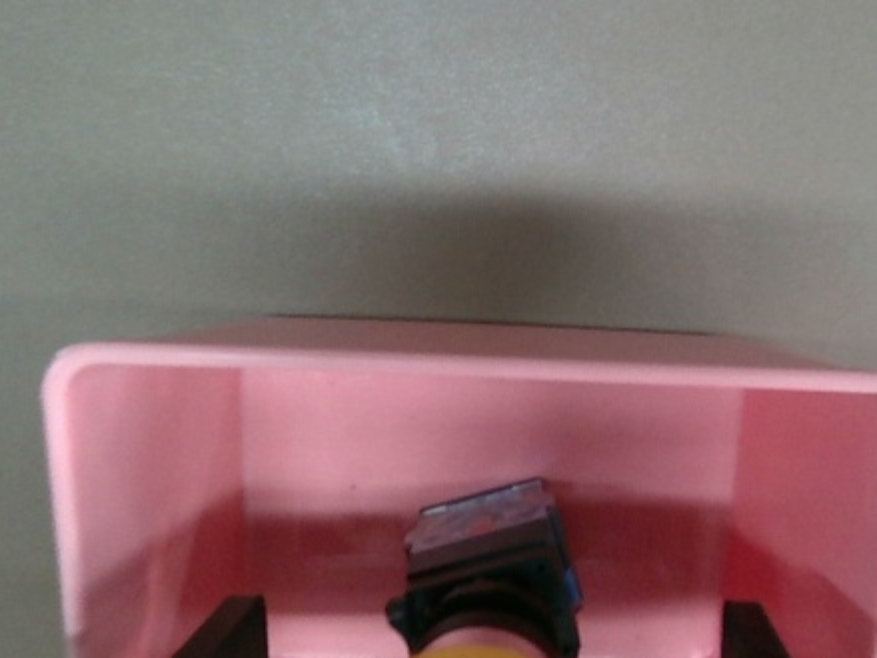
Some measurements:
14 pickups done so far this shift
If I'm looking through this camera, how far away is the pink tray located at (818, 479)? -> 165 millimeters
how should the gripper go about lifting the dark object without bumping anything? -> grip it gently by its sides and lift straight up so it clears the walls.
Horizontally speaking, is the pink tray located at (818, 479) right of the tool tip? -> yes
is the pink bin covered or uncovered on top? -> uncovered
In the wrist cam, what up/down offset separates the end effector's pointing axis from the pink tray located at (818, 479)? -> up: 29 millimeters
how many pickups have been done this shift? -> 14 pickups have been done so far.
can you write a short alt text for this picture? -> a pink plastic bin on a grayish surface with a small black object inside.
